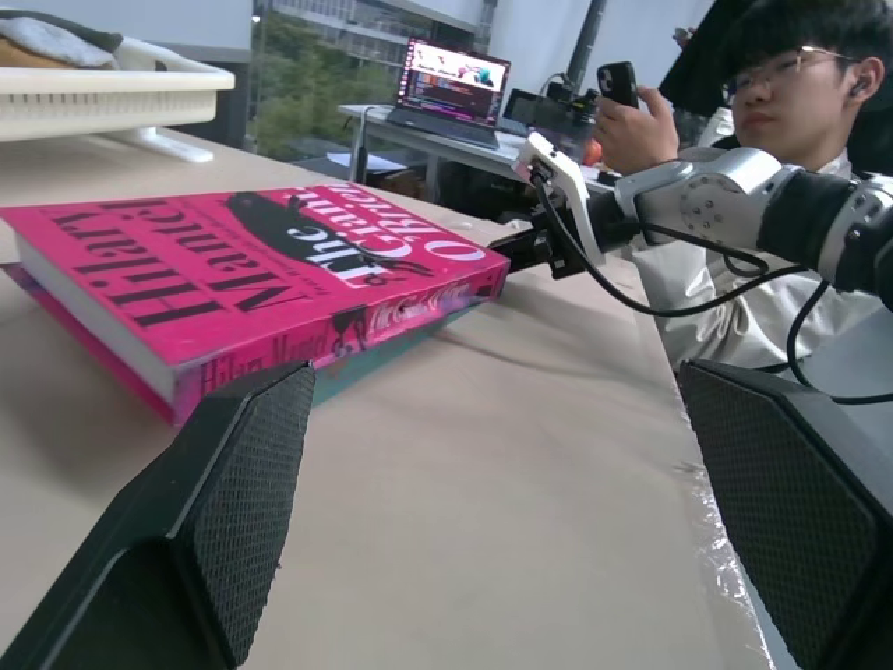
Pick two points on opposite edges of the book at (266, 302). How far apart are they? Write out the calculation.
Real size ≈ 24.6 cm
Edges: (58, 318), (500, 286)
Size in the image = sqrt((500 - 58)^2 + (318 - 286)^2) = 443 px
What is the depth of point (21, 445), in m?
0.217
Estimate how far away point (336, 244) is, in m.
0.324
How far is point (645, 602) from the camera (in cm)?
22.1
